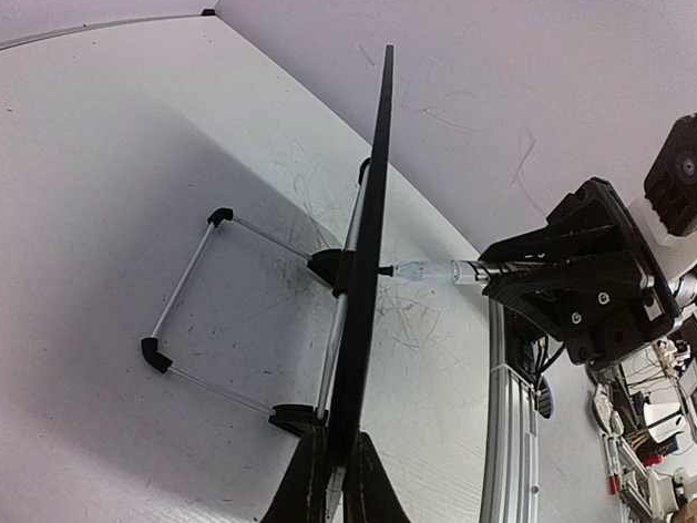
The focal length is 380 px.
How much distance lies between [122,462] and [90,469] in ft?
0.068

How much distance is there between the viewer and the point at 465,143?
630 mm

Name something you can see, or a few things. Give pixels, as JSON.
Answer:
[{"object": "thin wire stand", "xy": [180, 285]}]

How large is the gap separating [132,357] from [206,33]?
551mm

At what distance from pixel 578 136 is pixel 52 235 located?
739 mm

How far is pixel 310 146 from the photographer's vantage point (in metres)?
0.514

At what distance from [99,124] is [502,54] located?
0.593 meters

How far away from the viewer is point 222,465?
211 millimetres

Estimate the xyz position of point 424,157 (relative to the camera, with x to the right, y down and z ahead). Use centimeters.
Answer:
(14.1, -18.9, 66.5)

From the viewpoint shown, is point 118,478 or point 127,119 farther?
point 127,119

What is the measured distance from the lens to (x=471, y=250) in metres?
0.684

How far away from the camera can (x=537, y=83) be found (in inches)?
21.13

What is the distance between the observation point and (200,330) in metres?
0.258

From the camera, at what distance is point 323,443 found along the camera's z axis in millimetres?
82

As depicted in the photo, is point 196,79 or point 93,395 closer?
point 93,395

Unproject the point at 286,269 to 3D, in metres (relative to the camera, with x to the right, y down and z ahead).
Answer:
(-0.058, 0.008, 0.351)

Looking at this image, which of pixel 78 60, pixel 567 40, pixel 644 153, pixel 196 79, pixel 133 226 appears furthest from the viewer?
pixel 644 153

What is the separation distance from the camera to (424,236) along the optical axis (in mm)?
582
